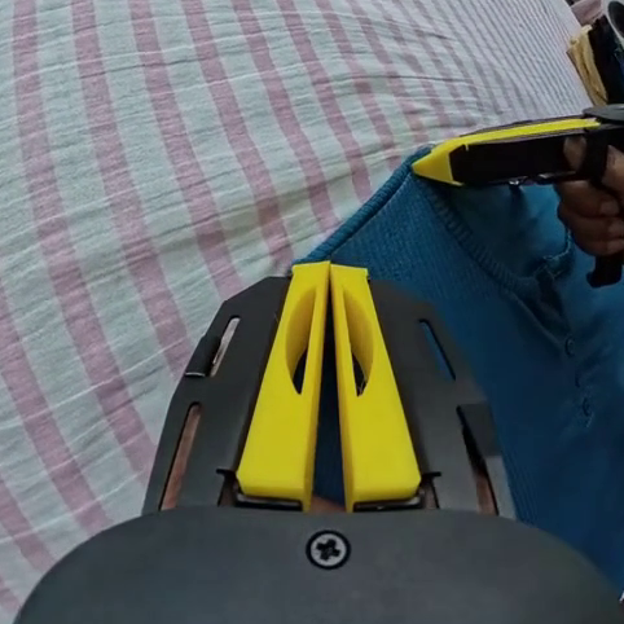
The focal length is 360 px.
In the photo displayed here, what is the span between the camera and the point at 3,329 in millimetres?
137

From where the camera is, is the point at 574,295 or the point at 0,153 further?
the point at 574,295

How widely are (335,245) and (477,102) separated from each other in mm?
267

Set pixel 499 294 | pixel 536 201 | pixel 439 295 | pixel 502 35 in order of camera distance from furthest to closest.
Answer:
pixel 502 35 → pixel 536 201 → pixel 499 294 → pixel 439 295

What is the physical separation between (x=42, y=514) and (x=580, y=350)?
50.0 cm

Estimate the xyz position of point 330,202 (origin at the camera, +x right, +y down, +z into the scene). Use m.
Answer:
(0.013, -0.073, 0.237)

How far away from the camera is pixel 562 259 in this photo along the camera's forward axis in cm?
35.4

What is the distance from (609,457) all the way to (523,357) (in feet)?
0.954

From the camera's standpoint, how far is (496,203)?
0.309 m

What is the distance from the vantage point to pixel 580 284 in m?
0.381

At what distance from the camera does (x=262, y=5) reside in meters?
0.220

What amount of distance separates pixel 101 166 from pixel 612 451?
65.4 cm

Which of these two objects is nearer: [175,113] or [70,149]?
[70,149]

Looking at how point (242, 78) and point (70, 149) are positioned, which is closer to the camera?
point (70, 149)

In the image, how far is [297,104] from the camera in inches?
9.03

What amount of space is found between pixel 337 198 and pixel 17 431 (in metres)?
0.232

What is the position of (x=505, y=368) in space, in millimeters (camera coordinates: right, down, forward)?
(164, 51, 285)

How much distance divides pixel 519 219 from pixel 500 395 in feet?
0.582

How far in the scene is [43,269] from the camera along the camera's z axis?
14.9 centimetres

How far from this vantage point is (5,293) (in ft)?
0.454

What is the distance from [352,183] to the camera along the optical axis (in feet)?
0.804

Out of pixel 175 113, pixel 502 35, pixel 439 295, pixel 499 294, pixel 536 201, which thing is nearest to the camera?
pixel 175 113

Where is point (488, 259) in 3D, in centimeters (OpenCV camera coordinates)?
(15.0, -4.2, 28.5)
